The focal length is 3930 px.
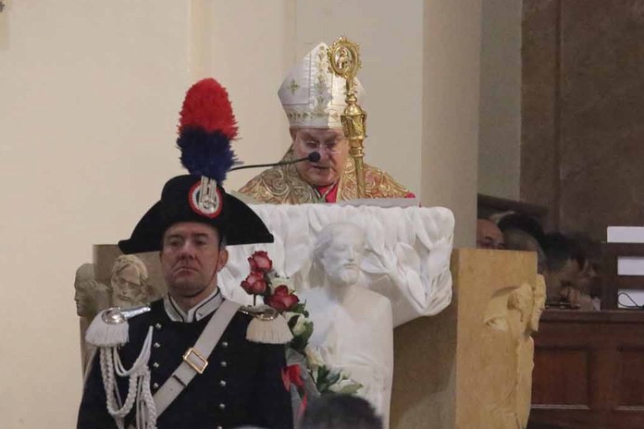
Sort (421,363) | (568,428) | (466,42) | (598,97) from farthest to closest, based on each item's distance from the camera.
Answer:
(598,97)
(466,42)
(568,428)
(421,363)

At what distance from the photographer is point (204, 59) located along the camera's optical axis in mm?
17792

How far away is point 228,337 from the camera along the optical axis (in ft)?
34.7

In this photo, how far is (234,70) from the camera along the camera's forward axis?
58.5 ft

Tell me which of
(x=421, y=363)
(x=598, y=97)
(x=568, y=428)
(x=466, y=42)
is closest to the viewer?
(x=421, y=363)

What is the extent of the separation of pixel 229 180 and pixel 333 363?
558 cm

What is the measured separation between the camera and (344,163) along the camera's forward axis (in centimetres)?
1482

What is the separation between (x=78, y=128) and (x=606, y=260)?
8.12 ft

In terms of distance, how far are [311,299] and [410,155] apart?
5620mm

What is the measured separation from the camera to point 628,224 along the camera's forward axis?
24121 mm

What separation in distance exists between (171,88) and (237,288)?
204 inches

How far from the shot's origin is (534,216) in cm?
2361

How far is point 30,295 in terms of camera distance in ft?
56.8

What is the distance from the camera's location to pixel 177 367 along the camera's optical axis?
10.5m

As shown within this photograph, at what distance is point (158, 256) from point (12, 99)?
15.5 feet

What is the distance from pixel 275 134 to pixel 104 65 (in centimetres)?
88

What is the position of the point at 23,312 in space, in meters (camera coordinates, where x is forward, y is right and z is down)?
(17.29, -1.31, 0.43)

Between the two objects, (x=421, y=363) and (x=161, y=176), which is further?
(x=161, y=176)

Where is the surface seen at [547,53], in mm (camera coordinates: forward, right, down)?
(24985, 1434, -1027)

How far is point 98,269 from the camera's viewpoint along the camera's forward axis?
12.9 m

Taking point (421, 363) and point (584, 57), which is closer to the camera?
point (421, 363)

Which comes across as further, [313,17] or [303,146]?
[313,17]

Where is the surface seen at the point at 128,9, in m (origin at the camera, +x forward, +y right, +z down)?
(17.46, -0.86, -0.91)
